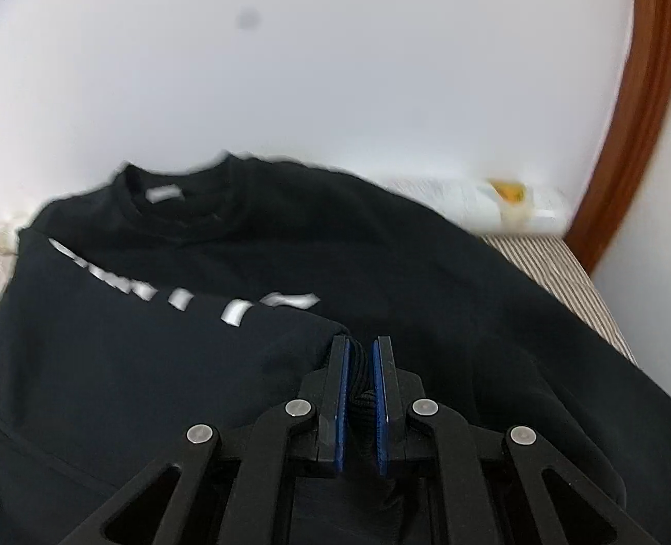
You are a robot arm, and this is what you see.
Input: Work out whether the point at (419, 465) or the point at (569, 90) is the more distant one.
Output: point at (569, 90)
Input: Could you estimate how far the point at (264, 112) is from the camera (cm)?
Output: 27.9
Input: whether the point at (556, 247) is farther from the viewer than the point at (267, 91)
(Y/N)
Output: Y
